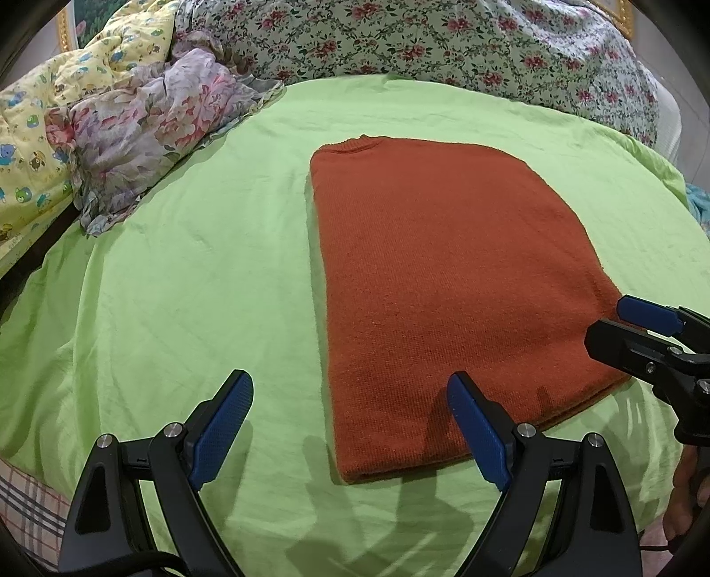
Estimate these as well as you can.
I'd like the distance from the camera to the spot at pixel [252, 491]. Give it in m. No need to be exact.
0.12 m
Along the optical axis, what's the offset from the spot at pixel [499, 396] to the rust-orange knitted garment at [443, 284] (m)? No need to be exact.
0.04 m
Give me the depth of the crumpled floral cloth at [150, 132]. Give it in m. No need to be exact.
0.29 m
